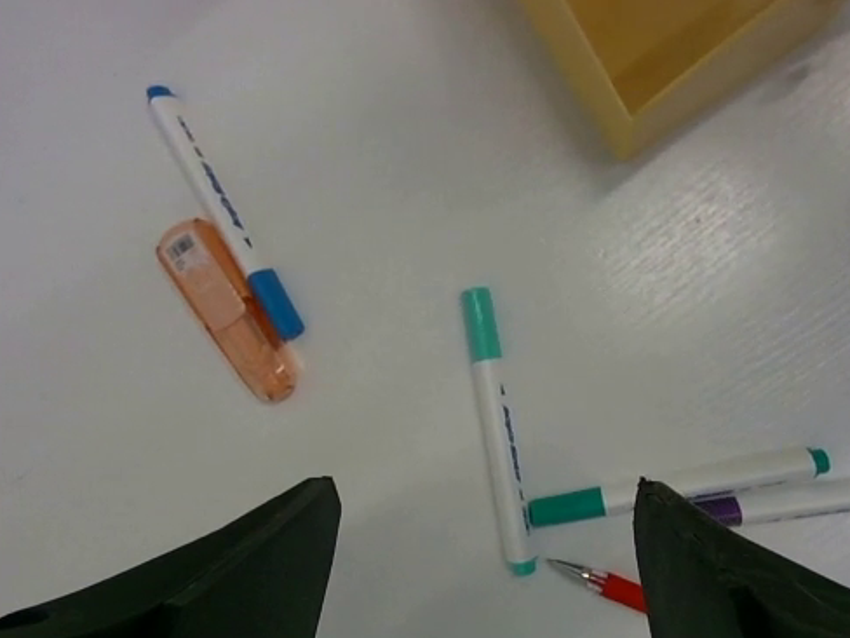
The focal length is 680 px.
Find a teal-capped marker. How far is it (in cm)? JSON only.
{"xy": [497, 420], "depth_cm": 28.7}
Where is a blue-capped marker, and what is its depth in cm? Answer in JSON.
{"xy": [168, 114], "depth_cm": 29.2}
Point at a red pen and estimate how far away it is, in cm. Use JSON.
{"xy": [613, 586], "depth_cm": 28.7}
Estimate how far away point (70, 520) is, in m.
0.314
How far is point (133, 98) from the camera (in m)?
0.300
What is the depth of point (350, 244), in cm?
29.4
